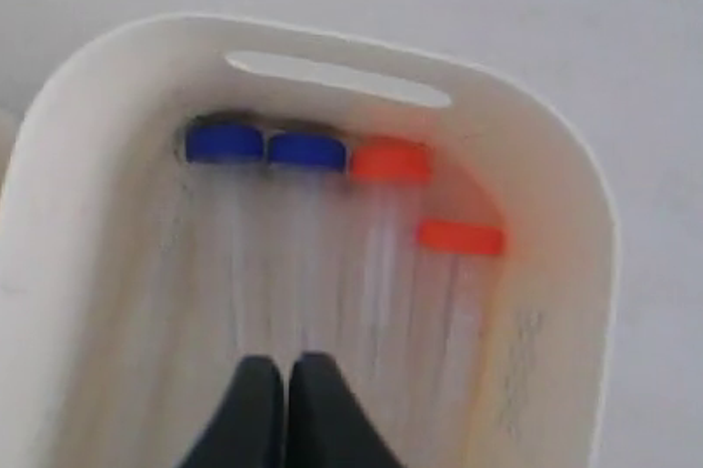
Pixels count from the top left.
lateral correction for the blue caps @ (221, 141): left
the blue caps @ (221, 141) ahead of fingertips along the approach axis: 251 mm
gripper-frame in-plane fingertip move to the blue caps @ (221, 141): 27 mm to the left, 36 mm down
